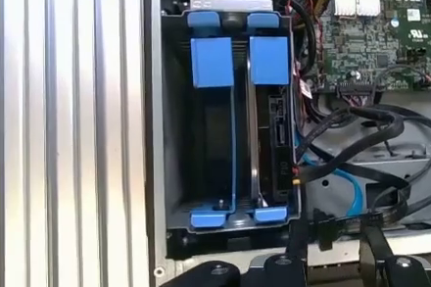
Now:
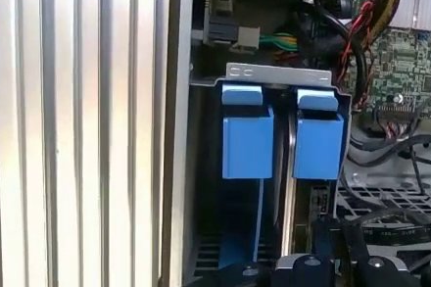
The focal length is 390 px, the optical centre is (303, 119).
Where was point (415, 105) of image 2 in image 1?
[372, 79]
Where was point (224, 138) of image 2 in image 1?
[193, 55]
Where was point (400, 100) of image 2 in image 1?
[357, 76]
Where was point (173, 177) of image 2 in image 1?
[153, 79]
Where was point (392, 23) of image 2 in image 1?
[338, 10]
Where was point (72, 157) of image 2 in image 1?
[72, 156]
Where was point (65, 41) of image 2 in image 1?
[64, 57]
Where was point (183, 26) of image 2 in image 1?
out of view
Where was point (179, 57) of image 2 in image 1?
out of view
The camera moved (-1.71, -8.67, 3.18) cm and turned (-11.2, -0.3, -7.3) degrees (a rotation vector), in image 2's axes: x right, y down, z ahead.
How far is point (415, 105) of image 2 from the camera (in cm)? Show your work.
In image 1: (372, 79)
Lens distortion: small
Without the rotation = (372, 79) rotated by (11.2, 0.3, 7.3) degrees = (386, 9)
Parallax in y = 9 - 105 = -96 px
Pixels from centre = 9 - 119 = -110 px
Depth = (focal length × move down - pixels from centre × move ahead) / parallax = (390 × (-8.67) - (-110) × 3.18) / (-96) = (-3381.3 - (-349.8)) / (-96) = -3031.5 / (-96) = 31.6 cm
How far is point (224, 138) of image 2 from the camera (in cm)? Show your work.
In image 1: (193, 55)
Lens distortion: small
Without the rotation = (193, 55) rotated by (11.2, 0.3, 7.3) degrees = (204, -41)
Parallax in y = -41 - 138 = -179 px
Pixels from centre = -41 - 119 = -160 px
Depth = (focal length × move down - pixels from centre × move ahead) / parallax = (390 × (-8.67) - (-160) × 3.18) / (-179) = (-3381.3 - (-508.8)) / (-179) = -2872.5 / (-179) = 16.0 cm
